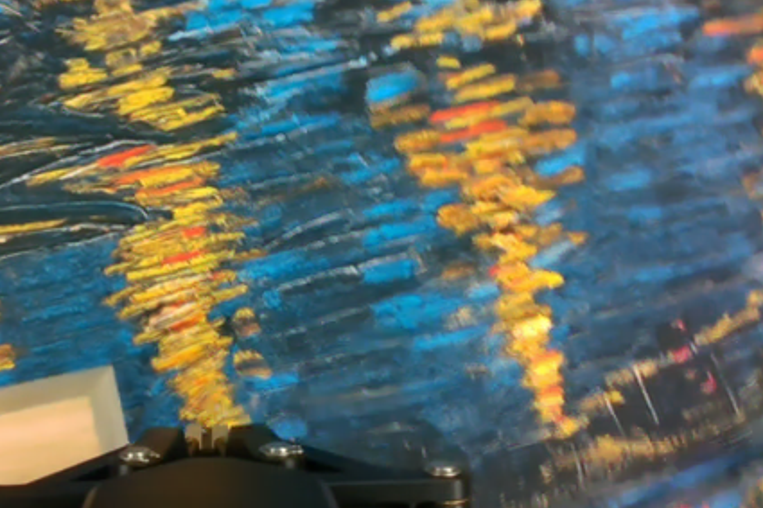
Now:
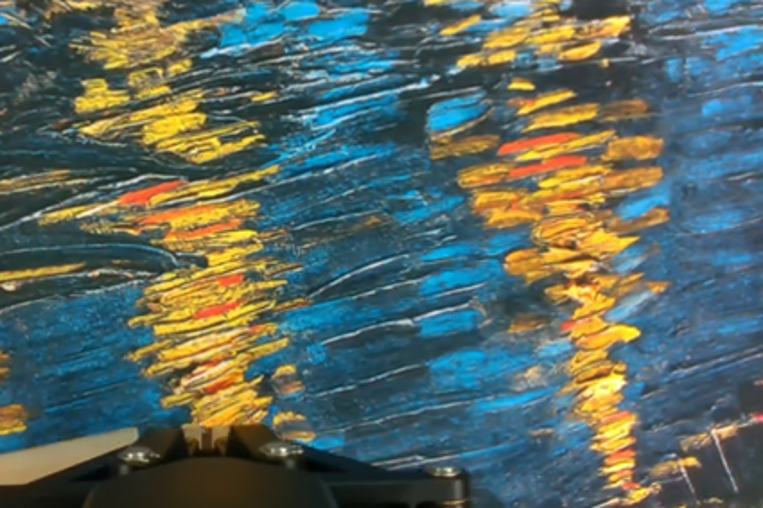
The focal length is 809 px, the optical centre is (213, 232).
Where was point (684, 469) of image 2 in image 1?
[610, 404]
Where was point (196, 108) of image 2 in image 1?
[165, 83]
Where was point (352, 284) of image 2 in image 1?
[302, 236]
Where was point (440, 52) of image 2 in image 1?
[377, 35]
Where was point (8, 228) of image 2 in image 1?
[0, 188]
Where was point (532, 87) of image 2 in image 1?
[457, 62]
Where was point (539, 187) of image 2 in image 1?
[465, 149]
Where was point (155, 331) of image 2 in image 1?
[127, 277]
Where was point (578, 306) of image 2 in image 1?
[503, 252]
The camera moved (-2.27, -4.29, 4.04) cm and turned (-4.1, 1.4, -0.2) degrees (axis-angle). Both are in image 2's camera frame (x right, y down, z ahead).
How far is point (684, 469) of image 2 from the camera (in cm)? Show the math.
Match in image 1: (610, 404)
Lens distortion: small
With the camera's turn undone = (610, 404) rotated by (4.1, -1.4, 0.2) degrees = (581, 344)
Shift in y = 344 - 469 = -125 px
Pixels from centre = 344 - 232 = 112 px
Depth = (focal length * move down - pixels from centre * move ahead) / shift = (809 * (-4.29) - 112 * 4.04) / (-125) = (-3470.61 - 452.48) / (-125) = -3923.09 / (-125) = 31.4 cm
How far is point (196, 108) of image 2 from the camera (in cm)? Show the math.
Match in image 1: (165, 83)
Lens distortion: small
With the camera's turn undone = (165, 83) rotated by (4.1, -1.4, 0.2) degrees = (145, 22)
Shift in y = 22 - 108 = -86 px
Pixels from centre = 22 - 232 = -210 px
Depth = (focal length * move down - pixels from centre * move ahead) / shift = (809 * (-4.29) - (-210) * 4.04) / (-86) = (-3470.61 - (-848.4)) / (-86) = -2622.21 / (-86) = 30.5 cm
